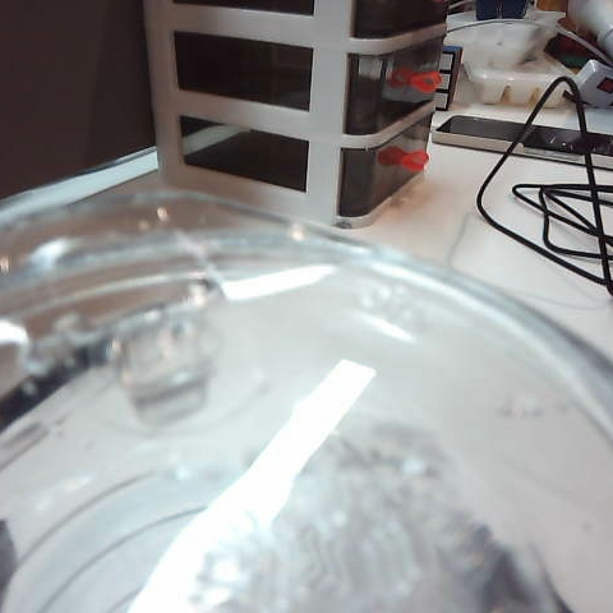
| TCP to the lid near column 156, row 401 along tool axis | 11.0 cm |
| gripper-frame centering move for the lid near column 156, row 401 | left 4.3 cm, then down 5.8 cm |
